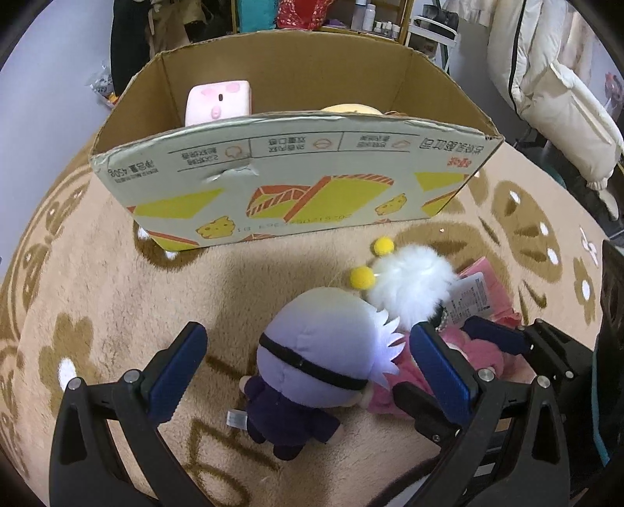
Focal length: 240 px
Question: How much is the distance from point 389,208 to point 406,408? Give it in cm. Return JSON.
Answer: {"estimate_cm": 14.0}

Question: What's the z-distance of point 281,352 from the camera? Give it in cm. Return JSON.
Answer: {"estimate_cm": 10.6}

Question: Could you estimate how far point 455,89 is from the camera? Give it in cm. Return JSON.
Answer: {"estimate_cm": 13.5}

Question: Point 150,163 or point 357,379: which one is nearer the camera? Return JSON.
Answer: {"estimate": "point 150,163"}

